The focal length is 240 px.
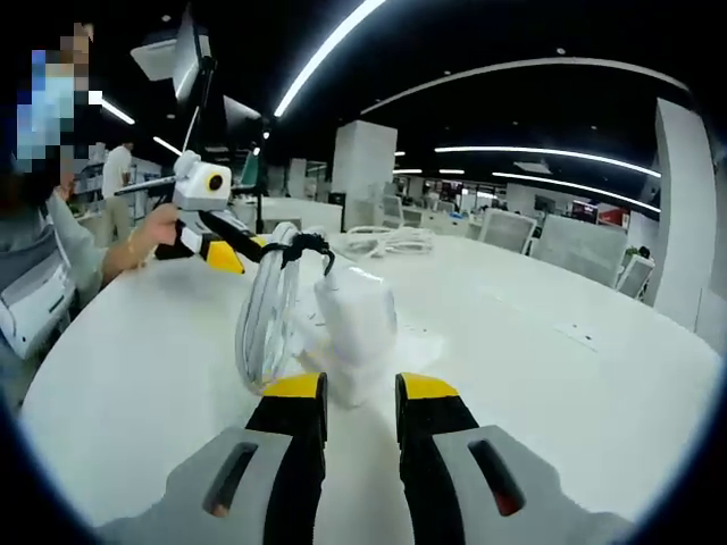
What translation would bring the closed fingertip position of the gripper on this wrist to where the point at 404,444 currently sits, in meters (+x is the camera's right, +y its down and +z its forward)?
(0.003, 0.005, -0.062)

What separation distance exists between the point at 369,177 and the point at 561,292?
183.45 inches

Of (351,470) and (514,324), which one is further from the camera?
(514,324)

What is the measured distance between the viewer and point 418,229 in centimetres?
58.9

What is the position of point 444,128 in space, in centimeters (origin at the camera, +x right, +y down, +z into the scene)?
(169.7, -290.9, 415.5)

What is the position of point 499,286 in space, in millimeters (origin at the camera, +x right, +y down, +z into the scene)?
(250, 33, 389)

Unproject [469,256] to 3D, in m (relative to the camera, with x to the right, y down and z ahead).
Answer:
(0.295, -0.036, 0.616)

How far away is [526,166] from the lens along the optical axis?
3.881 m

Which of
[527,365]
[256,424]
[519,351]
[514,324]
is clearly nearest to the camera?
[256,424]

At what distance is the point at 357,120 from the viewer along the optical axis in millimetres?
4326

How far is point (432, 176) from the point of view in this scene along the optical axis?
5.113 m

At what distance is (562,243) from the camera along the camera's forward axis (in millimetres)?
771

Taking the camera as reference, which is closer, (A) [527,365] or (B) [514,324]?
(A) [527,365]

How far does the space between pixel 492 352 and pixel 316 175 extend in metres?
5.627

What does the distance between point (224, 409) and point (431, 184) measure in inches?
224.29

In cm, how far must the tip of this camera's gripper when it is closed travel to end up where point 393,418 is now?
3.9

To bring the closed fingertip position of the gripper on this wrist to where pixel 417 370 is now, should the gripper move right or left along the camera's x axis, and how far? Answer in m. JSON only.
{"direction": "right", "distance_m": 0.032}

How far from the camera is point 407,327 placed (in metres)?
0.239

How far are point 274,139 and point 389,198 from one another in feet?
11.682

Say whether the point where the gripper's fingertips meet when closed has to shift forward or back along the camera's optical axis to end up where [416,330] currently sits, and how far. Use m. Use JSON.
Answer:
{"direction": "forward", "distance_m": 0.106}

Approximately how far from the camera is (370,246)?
52.0cm

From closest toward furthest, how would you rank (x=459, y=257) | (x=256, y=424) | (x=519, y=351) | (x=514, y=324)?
(x=256, y=424) → (x=519, y=351) → (x=514, y=324) → (x=459, y=257)

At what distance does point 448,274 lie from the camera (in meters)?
0.433

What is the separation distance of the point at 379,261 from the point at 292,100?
461.1 cm

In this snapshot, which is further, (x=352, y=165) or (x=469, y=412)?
(x=352, y=165)

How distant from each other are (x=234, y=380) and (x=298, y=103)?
5066 mm

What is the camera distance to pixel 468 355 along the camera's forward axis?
194 mm
